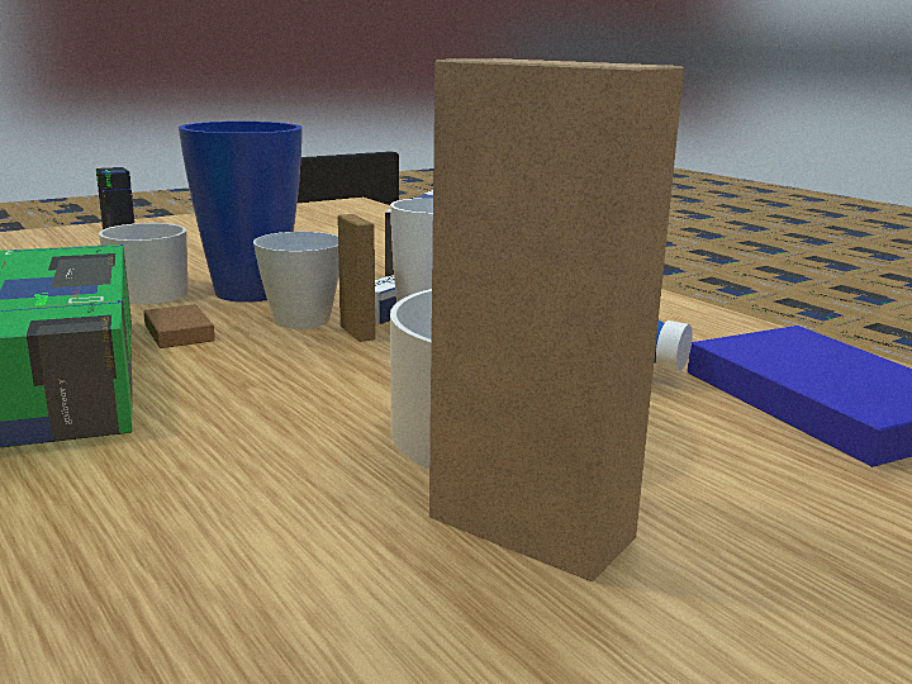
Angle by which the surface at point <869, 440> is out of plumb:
0°
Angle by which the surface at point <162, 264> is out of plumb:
3°
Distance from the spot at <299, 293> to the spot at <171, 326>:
0.090 m
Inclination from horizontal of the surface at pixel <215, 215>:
82°
